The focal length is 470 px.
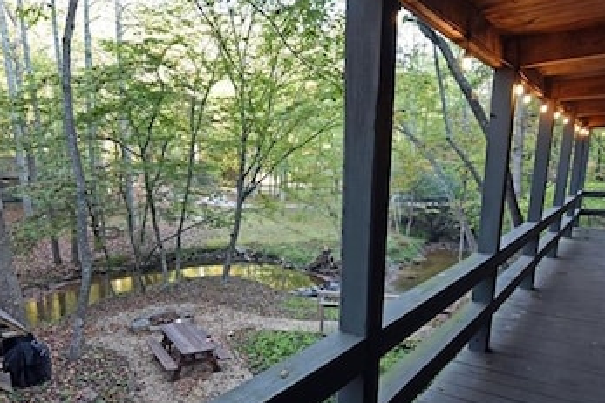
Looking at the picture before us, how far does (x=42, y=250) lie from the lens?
1379cm

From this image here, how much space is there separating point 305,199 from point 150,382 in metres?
9.06

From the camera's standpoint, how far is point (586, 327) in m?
4.16

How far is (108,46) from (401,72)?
19.5 feet

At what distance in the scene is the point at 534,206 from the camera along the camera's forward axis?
518cm

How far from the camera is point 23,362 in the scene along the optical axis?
5391 millimetres

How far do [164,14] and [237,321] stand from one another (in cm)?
551

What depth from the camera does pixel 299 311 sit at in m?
9.26

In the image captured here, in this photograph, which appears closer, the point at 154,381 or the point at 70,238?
the point at 154,381

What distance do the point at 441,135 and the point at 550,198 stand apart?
4824 mm

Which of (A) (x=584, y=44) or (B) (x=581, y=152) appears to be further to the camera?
(B) (x=581, y=152)

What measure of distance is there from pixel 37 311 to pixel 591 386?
10146 mm

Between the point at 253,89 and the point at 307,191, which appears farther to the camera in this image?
the point at 307,191

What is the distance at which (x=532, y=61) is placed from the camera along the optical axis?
3558 millimetres

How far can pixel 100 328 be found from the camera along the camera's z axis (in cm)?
773

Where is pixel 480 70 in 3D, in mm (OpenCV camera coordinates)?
(4650, -3347, 13587)

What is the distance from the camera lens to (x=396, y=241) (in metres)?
16.4

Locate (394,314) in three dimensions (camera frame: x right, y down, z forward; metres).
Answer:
(0.39, 0.50, 2.00)

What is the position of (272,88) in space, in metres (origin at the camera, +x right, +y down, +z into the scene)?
(-0.67, -2.24, 9.98)

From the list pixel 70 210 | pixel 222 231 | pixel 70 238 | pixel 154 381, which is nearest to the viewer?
pixel 154 381

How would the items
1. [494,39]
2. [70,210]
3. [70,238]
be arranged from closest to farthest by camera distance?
[494,39]
[70,210]
[70,238]

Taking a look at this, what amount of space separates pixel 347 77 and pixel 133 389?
5.25 metres

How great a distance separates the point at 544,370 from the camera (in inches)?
128
